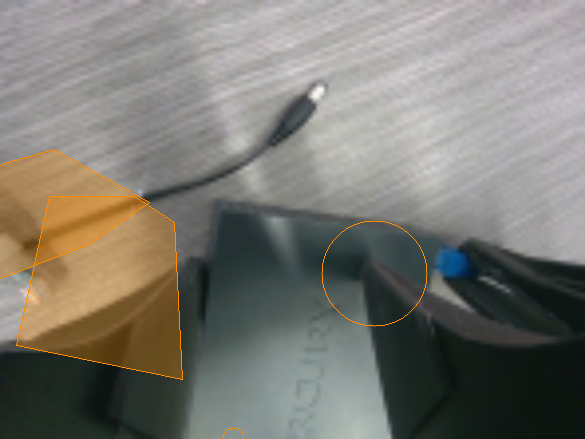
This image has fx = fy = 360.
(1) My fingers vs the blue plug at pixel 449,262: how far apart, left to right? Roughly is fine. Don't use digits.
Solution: Right by eight centimetres
